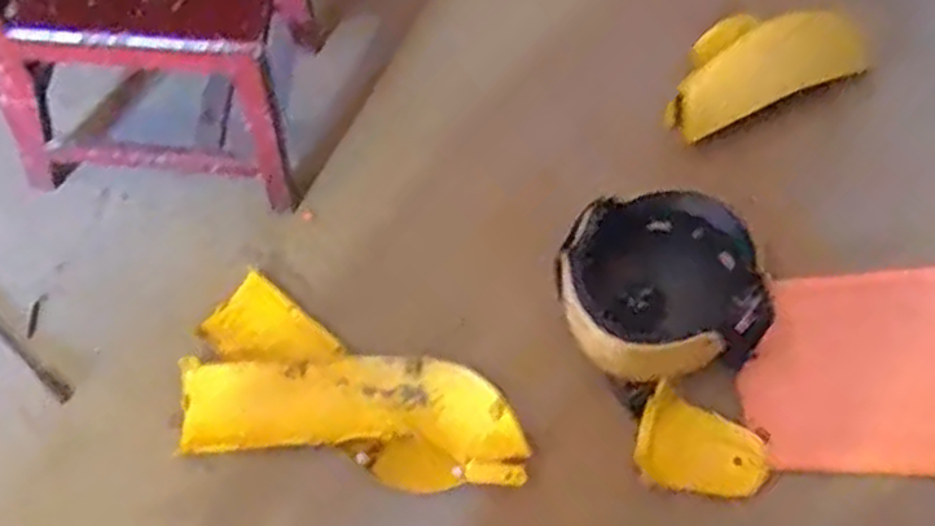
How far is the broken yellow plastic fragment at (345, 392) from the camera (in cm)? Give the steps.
Opposite edges: (178, 363), (519, 423)
Real size ≈ 39.7 cm
Apparent size = √((519 - 178)² + (423 - 363)²) = 346 px
Focal length ≈ 920 px
Distance from the camera = focal length · real size / apparent size = 920 · 39.7 / 346 = 105.6 cm
